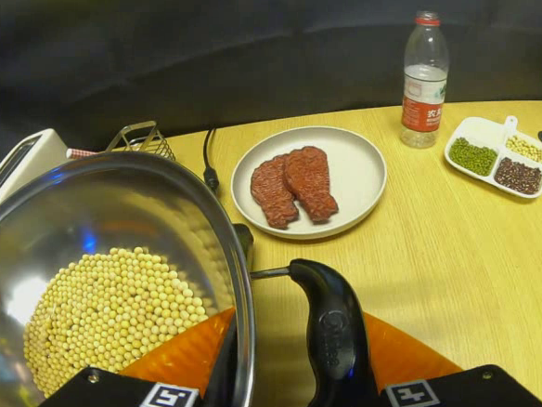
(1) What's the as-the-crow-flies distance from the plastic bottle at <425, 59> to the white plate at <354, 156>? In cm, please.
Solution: 19.0
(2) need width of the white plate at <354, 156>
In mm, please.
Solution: 209
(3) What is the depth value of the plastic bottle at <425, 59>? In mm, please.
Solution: 323
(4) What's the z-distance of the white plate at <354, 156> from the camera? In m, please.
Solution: 0.426
